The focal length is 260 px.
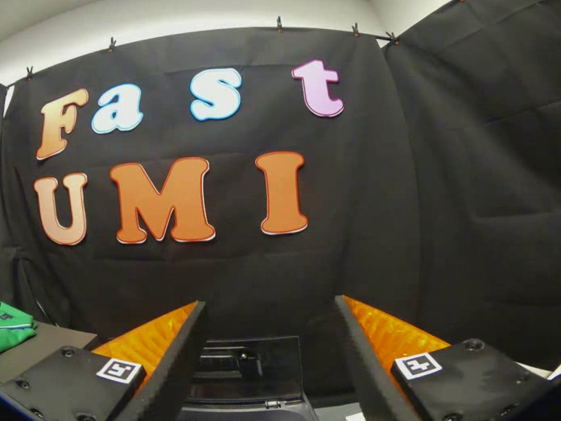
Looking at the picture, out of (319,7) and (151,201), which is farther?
(319,7)

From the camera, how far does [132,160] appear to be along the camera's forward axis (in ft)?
2.887

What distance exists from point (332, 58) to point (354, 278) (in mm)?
1106

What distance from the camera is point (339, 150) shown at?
98.8 cm

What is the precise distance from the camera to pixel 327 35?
0.999m

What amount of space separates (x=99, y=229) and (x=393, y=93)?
142.2 cm

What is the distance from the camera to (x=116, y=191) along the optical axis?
2.864 feet

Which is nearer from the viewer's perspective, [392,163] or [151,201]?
[151,201]

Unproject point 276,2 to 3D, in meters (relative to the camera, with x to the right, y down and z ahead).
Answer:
(-0.009, -1.312, 1.012)

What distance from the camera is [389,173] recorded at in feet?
3.262

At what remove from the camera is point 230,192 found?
36.45 inches

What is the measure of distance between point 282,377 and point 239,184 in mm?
719

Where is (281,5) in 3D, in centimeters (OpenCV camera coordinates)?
(1.8, -128.5, 101.5)

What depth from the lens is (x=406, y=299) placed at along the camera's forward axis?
3.310ft

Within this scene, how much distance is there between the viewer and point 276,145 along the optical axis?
3.125 ft

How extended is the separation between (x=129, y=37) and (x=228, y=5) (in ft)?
1.868
